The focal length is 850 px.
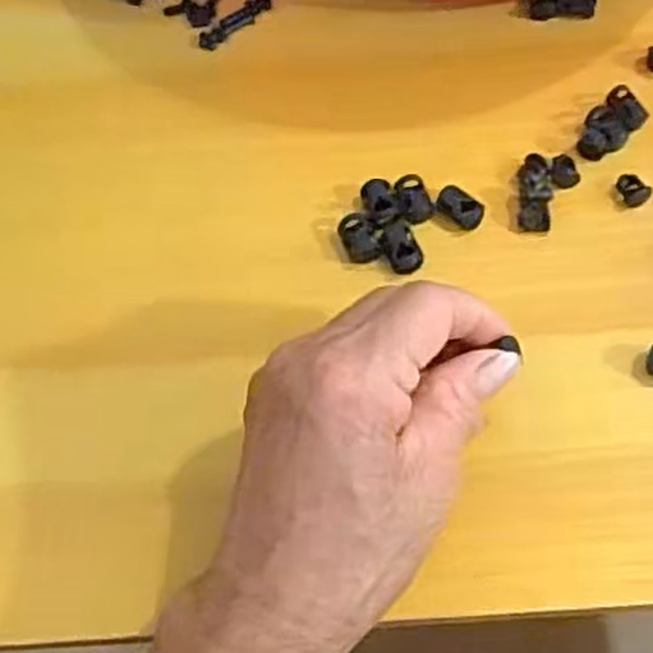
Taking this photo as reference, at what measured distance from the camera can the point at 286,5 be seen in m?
0.419

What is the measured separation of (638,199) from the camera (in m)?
0.351

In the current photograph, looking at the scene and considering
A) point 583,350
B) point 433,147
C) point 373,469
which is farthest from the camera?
point 433,147

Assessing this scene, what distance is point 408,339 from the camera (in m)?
0.257

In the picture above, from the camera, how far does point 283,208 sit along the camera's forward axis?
370mm

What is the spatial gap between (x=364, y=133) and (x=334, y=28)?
6.5 centimetres

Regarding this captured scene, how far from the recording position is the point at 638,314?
0.337 m

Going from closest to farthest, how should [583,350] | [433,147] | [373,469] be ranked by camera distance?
[373,469] → [583,350] → [433,147]

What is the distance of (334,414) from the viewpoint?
0.792 ft

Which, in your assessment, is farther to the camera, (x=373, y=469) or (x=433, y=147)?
(x=433, y=147)

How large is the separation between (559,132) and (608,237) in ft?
0.183

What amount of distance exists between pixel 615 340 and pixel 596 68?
0.139 metres

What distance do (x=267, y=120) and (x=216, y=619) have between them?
0.756 feet

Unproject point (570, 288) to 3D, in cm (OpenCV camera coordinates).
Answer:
(10.0, -1.6, 34.3)

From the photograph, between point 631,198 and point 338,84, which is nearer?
point 631,198

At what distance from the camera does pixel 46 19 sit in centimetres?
43.5

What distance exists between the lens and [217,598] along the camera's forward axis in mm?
249

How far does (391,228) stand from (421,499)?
0.446ft

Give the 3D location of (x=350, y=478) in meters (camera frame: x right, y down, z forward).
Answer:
(0.007, 0.042, 0.239)

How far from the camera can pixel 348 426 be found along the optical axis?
9.49 inches

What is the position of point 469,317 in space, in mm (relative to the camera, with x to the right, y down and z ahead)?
(47, -3, 277)

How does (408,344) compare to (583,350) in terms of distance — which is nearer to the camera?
(408,344)

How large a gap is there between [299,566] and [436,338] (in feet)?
0.259
